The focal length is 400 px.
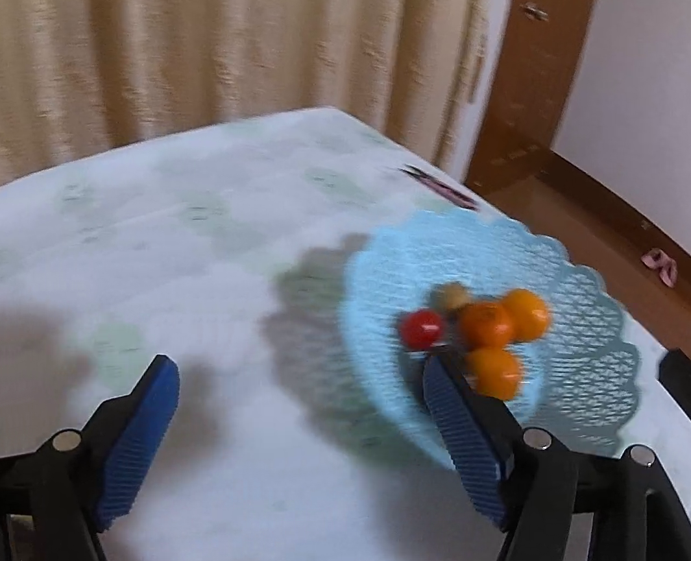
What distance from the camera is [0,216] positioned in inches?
11.35

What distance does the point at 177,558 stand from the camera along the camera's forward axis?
0.15 meters

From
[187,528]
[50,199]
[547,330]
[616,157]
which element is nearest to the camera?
[187,528]

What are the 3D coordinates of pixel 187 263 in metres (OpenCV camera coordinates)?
(-0.126, -0.013, 0.300)

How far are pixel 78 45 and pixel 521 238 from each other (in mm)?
670

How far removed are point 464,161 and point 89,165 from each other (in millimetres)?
1471

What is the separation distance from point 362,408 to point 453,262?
13.9cm

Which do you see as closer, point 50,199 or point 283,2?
point 50,199

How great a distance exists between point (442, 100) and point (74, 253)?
0.90 metres

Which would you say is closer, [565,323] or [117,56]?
[565,323]

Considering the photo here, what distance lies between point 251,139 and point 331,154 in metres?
0.10

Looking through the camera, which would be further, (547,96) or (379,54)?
(547,96)

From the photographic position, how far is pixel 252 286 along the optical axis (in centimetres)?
29.4

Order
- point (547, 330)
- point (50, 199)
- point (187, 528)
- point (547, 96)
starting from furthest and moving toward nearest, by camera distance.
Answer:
point (547, 96)
point (50, 199)
point (547, 330)
point (187, 528)

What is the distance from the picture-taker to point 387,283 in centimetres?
27.6

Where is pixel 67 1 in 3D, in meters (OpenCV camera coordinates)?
(-0.410, -0.421, 0.381)

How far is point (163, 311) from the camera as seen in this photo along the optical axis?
264 mm

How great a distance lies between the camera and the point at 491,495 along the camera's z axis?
0.230ft

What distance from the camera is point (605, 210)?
2.03m

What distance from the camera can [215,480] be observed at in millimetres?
190

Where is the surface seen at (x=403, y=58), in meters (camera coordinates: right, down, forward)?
(0.148, -0.510, 0.820)

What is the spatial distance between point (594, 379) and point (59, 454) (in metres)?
0.30

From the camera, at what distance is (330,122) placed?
0.52 meters
